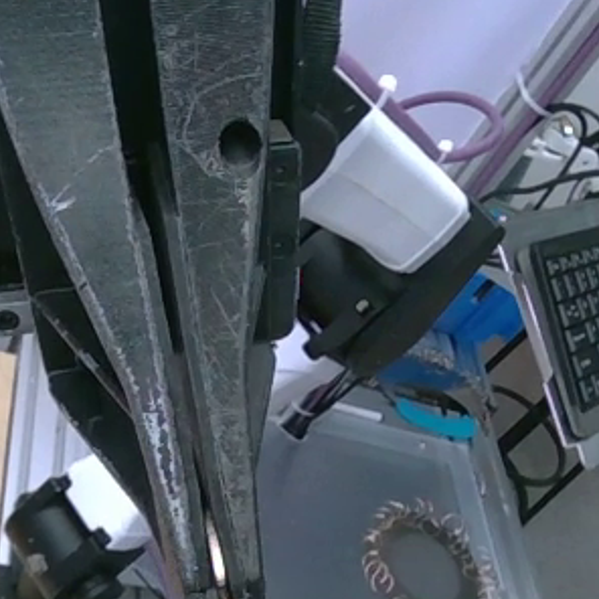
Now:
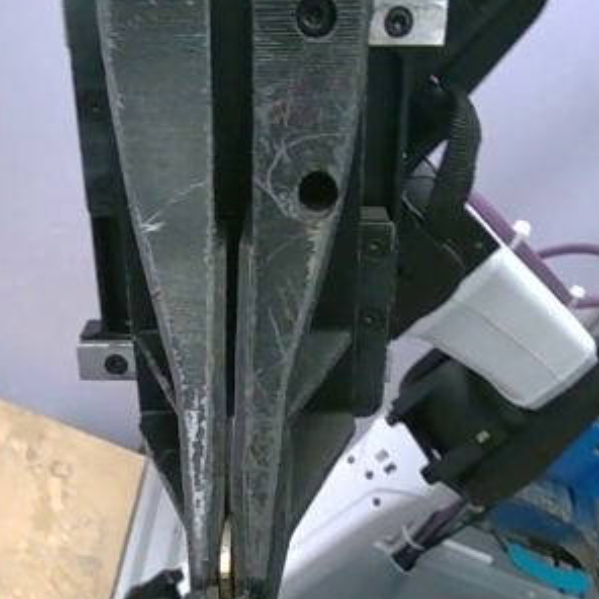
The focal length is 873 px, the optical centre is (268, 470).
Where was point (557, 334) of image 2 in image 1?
[430, 194]
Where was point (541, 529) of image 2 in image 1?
[426, 379]
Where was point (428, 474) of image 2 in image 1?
[310, 349]
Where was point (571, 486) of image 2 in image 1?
[451, 333]
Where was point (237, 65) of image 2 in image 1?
moved
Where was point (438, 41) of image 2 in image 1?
out of view
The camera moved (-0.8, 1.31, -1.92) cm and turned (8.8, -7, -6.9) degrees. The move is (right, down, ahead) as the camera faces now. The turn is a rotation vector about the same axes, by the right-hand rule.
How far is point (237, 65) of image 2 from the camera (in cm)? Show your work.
In image 1: it moved, so can't triangulate
Depth by eye ~ 17.1 cm
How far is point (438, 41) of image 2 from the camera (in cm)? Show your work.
In image 1: out of view, so can't triangulate
Depth by eye ~ 18.2 cm
